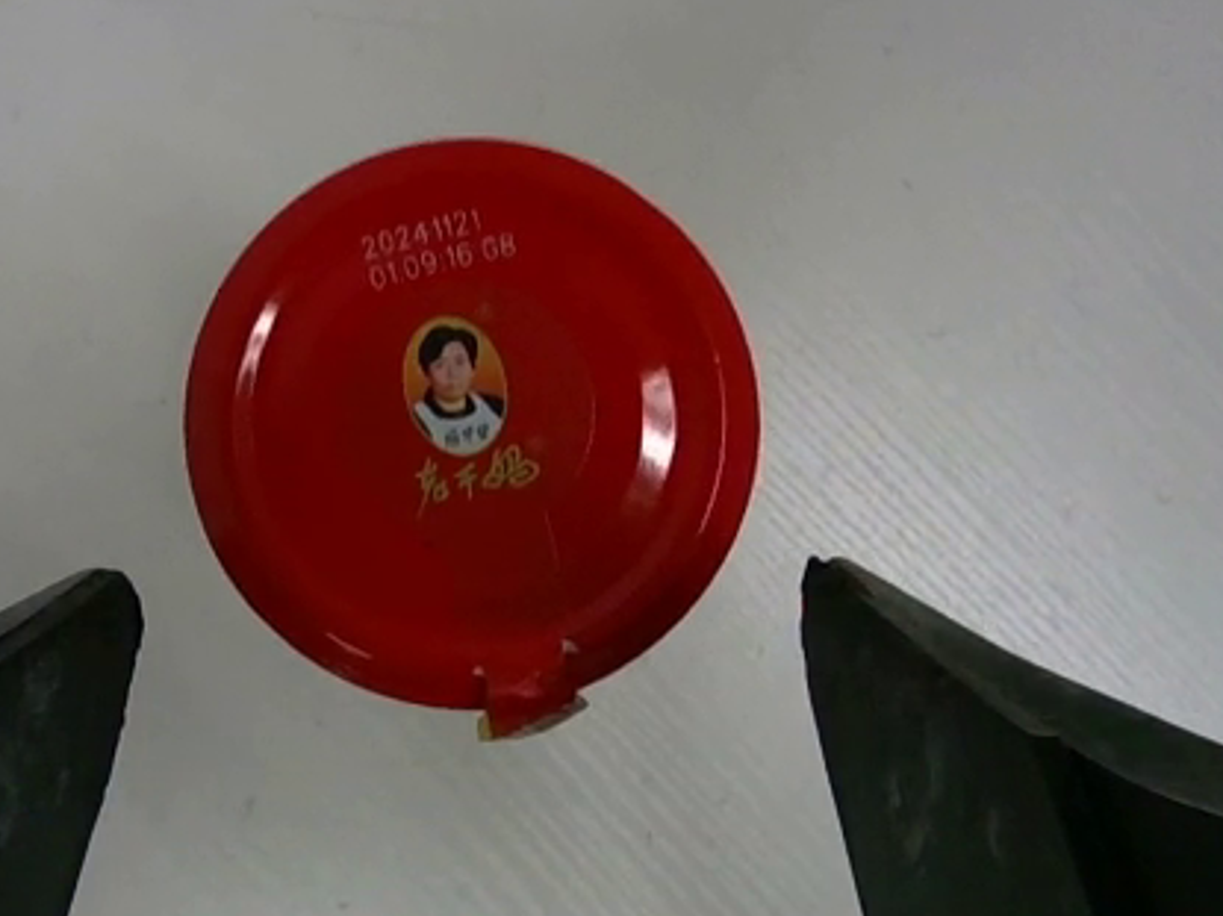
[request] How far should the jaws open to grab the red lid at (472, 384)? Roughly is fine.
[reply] About 6 centimetres
